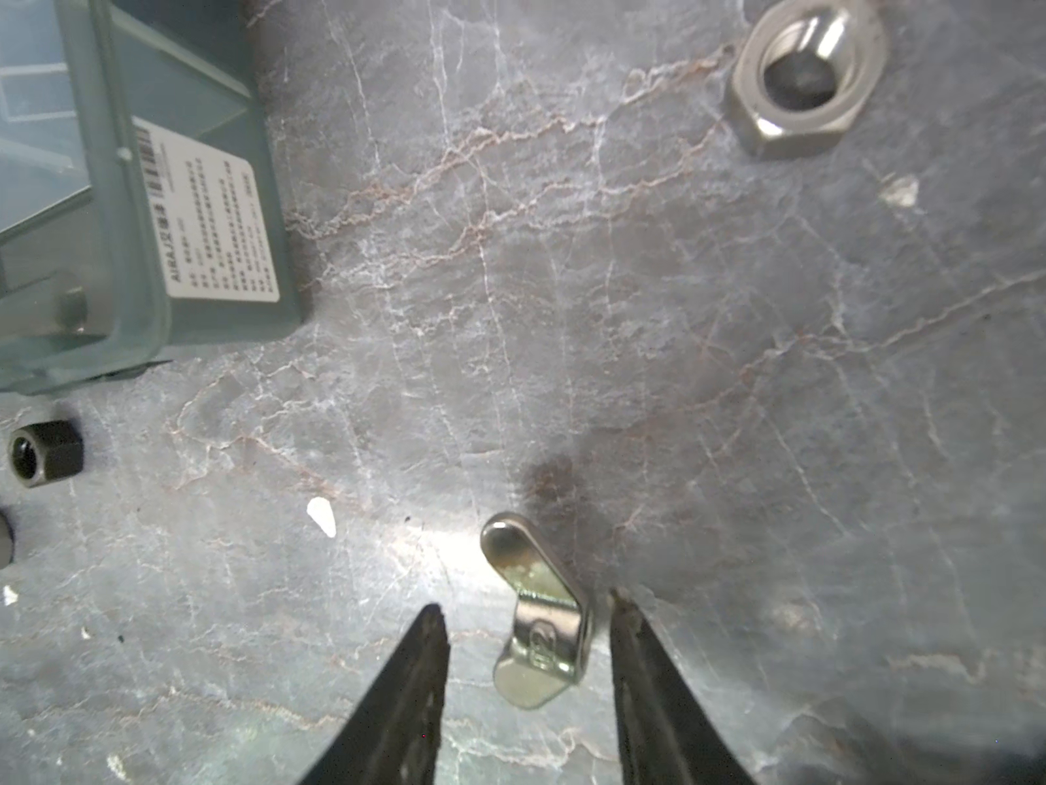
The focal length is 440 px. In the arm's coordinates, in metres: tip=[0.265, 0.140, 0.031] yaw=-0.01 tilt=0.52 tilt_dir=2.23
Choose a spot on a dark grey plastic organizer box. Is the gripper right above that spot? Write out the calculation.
Dark grey plastic organizer box: pixel (182, 82)
Spot straight below the gripper: (535, 605)
Error right in the image ≈ -0.077 m
Error up in the image ≈ 0.112 m
Image right, in the arm's axes = (cos(yaw), sin(yaw)) = (cos(-0.01), sin(-0.01)) = (1.000, -0.010)
Image up, in the arm's axes = (-sin(yaw), cos(yaw)) = (0.010, 1.000)
Move = error right · image right + error up · image up = -0.077 · (1.000, -0.010) + 0.112 · (0.010, 1.000) = (-0.076, 0.113) m
Goal = tip + move = (0.265, 0.140) + (-0.076, 0.113) = (0.189, 0.253) m
Distance to move = √((-0.076)² + 0.113²) = 0.136 m
Lined up (within 0.02 m)? 0.136 ≥ 0.02, so no
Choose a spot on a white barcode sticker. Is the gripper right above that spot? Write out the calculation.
White barcode sticker: pixel (208, 218)
Spot straight below the gripper: (535, 605)
Error right in the image ≈ -0.072 m
Error up in the image ≈ 0.084 m
Image right, in the arm's axes = (cos(yaw), sin(yaw)) = (cos(-0.01), sin(-0.01)) = (1.000, -0.010)
Image up, in the arm's axes = (-sin(yaw), cos(yaw)) = (0.010, 1.000)
Move = error right · image right + error up · image up = -0.072 · (1.000, -0.010) + 0.084 · (0.010, 1.000) = (-0.071, 0.085) m
Goal = tip + move = (0.265, 0.140) + (-0.071, 0.085) = (0.194, 0.225) m
Distance to move = √((-0.071)² + 0.085²) = 0.111 m
Lined up (within 0.02 m)? 0.111 ≥ 0.02, so no
